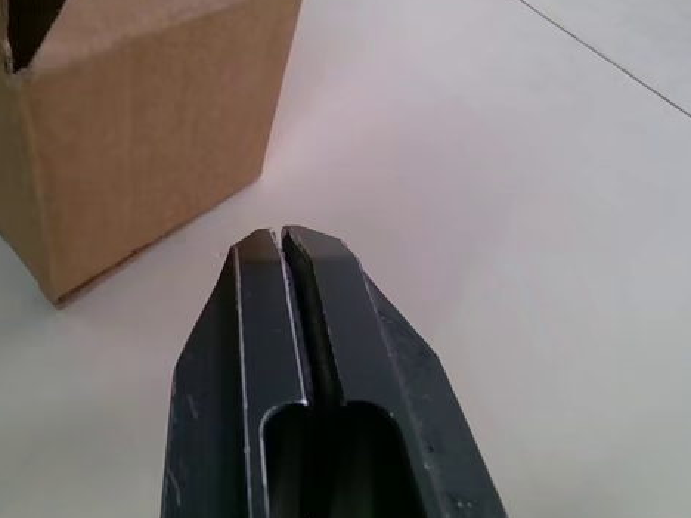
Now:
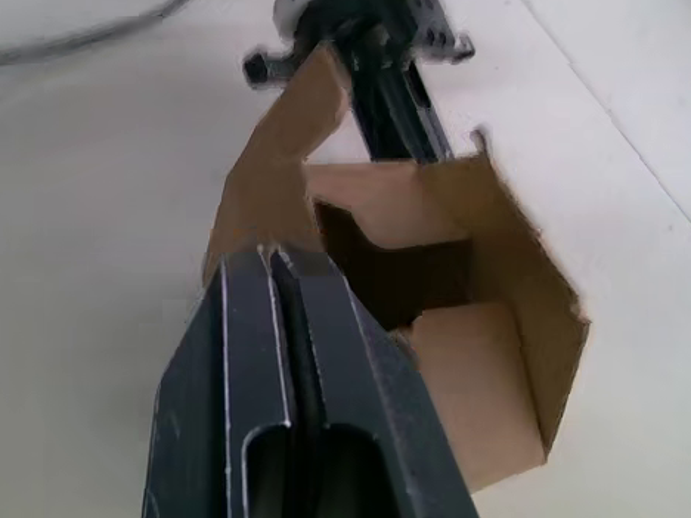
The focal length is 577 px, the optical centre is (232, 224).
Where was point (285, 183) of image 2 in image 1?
moved
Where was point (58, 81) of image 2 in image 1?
out of view
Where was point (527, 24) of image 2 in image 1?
out of view
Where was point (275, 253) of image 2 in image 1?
on the gripper
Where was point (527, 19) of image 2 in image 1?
out of view
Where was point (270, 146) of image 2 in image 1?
moved
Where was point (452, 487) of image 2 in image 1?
on the gripper
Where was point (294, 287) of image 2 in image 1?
on the gripper
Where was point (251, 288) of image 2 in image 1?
on the gripper
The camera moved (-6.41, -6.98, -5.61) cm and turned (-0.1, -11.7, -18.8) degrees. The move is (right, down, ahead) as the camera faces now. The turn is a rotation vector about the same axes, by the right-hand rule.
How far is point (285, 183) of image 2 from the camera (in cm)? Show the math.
Same point in image 1: it moved, so can't triangulate
Depth by eye ≈ 12.6 cm
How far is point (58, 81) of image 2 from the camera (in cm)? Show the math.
Same point in image 1: out of view, so can't triangulate
Depth by eye ≈ 28.3 cm
